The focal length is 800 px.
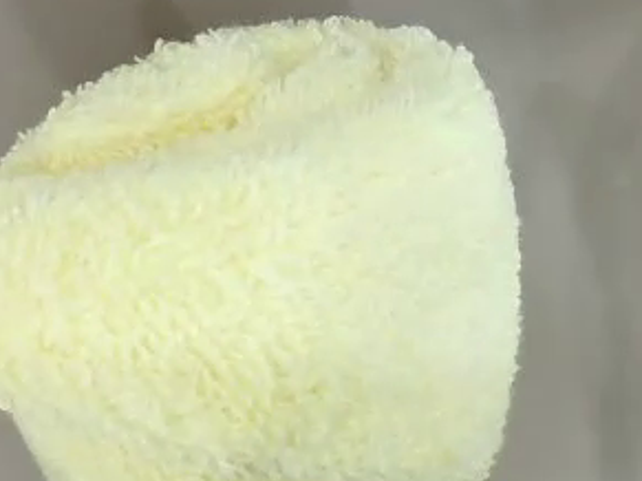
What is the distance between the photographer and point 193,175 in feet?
0.253

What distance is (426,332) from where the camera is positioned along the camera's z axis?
3.25 inches

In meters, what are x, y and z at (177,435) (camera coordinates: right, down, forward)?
(-0.014, 0.020, 0.078)

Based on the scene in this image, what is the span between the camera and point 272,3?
15.4 centimetres

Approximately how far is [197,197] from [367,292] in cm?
1.9

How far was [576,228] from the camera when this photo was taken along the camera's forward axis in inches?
7.67

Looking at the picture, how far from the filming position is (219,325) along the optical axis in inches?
2.94

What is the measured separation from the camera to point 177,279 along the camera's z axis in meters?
0.075

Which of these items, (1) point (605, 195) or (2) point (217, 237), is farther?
(1) point (605, 195)

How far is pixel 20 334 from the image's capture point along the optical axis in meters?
0.076

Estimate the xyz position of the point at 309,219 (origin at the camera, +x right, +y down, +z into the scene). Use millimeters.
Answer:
(-1, -2, 76)

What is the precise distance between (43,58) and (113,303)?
3.47 inches

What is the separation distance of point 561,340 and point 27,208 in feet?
0.530

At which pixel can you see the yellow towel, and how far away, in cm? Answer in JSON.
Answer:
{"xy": [254, 336], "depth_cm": 7.5}

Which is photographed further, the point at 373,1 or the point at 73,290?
the point at 373,1

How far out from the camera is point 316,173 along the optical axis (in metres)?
0.078

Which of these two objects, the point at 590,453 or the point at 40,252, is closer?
the point at 40,252

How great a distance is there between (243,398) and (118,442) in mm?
15
